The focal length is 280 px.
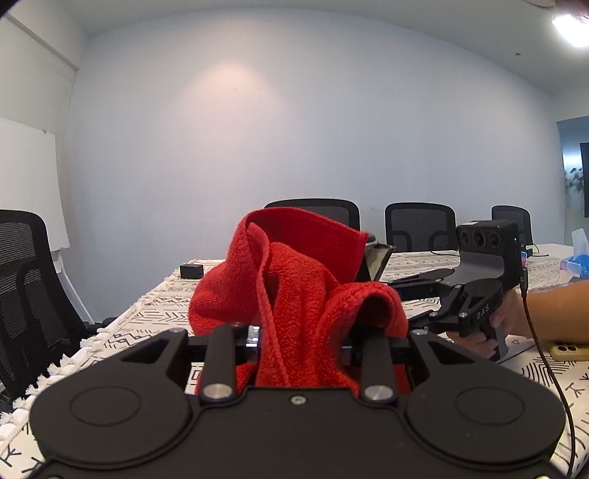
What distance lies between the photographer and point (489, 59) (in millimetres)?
1890

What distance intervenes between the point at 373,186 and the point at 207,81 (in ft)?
4.773

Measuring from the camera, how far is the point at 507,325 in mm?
264

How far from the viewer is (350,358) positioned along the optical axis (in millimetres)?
96

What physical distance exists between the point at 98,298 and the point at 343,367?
2.299 m

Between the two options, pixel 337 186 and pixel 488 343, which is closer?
pixel 488 343

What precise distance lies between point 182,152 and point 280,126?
2.329 ft

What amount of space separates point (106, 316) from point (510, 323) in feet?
7.755

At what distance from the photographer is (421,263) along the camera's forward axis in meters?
0.933

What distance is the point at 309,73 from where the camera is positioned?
176.3cm

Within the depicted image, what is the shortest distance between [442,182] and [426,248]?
0.883 m

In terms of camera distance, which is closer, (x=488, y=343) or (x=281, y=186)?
(x=488, y=343)

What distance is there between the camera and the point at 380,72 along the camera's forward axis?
181.2 centimetres

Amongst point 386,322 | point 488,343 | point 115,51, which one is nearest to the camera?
point 386,322

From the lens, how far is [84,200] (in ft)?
5.270

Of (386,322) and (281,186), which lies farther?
(281,186)

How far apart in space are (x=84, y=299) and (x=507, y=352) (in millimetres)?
2467

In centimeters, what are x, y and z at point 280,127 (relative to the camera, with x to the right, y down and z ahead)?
(-13.5, -83.3, 179.7)

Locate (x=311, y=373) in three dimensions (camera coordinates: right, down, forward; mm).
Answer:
(4, 47, 95)

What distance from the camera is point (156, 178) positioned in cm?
171.0

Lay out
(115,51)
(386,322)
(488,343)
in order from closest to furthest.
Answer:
(386,322)
(488,343)
(115,51)

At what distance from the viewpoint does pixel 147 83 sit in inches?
63.02

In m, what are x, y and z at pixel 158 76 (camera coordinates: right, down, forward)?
(-1.078, -1.309, 1.608)
